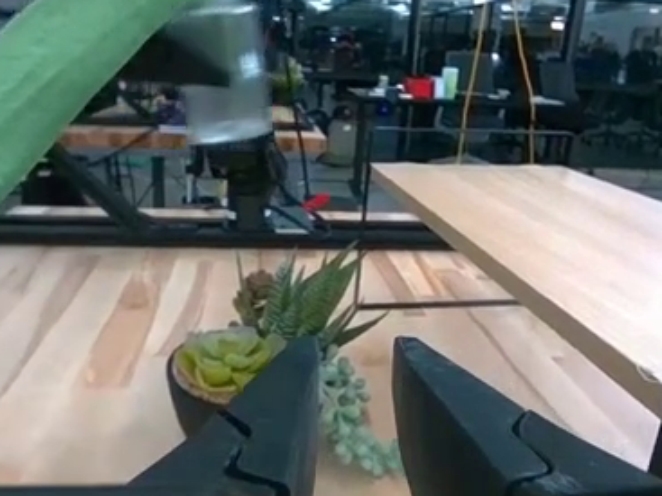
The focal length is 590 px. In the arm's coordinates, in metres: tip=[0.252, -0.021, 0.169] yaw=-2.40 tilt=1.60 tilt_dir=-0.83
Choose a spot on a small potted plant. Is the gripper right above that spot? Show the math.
Small potted plant: pixel (285, 302)
Spot straight below the gripper: below the image
Gap right in the image ≈ -0.026 m
Gap up in the image ≈ 0.241 m
Image right, in the arm's axes = (cos(yaw), sin(yaw)) = (cos(-2.40), sin(-2.40)) = (-0.737, -0.675)
Image up, in the arm's axes = (-sin(yaw), cos(yaw)) = (0.675, -0.737)
Move = gap right × image right + gap up × image up = -0.026 × (-0.737, -0.675) + 0.241 × (0.675, -0.737) = (0.182, -0.160) m
Target = tip + move = (0.252, -0.021) + (0.182, -0.160) = (0.434, -0.181) m
Distance to move = √(0.182² + (-0.160)²) = 0.242 m
Lined up (within 0.02 m)? 0.242 ≥ 0.02, so no
